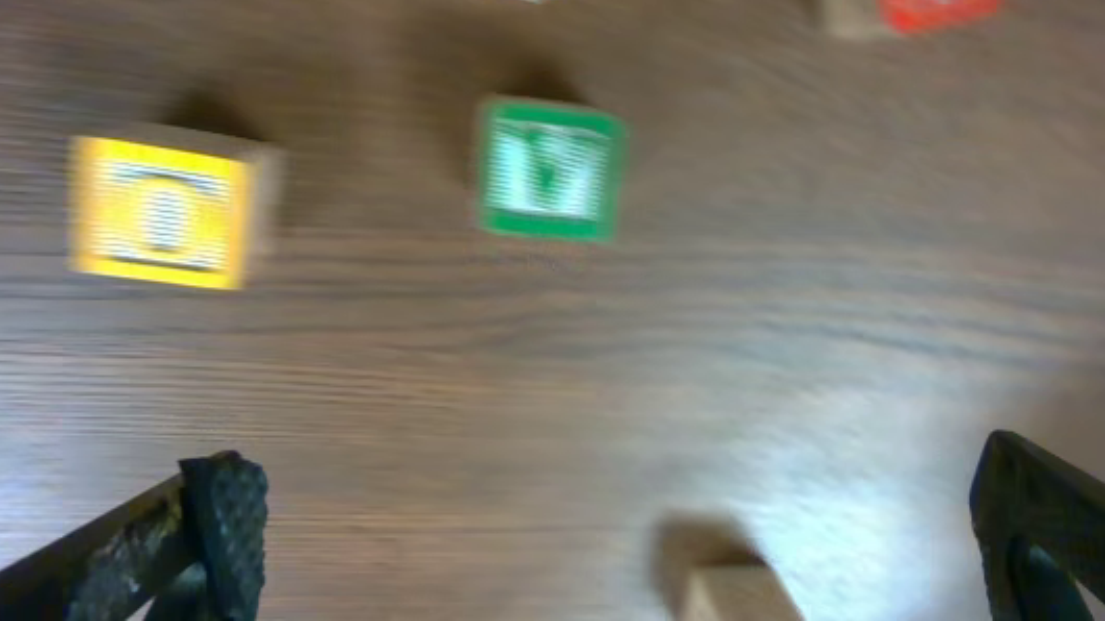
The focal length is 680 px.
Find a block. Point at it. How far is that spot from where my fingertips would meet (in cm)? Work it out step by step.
Where the fingertips would meet: at (589, 487), depth ≈ 9.5 cm
Block: at (551, 142), depth ≈ 15.8 cm
Forward = object depth - fingertip depth = 15.8 - 9.5 = 6.3 cm
Right of the fingertips ≈ -1.0 cm
Down from the fingertips ≈ -5.8 cm
Straight-line distance = √(forward² + right² + down²) = √(6.3² + (-1.0)² + (-5.8)²) = 8.6 cm
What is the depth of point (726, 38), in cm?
19.0
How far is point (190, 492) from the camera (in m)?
0.078
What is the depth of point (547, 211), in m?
0.162
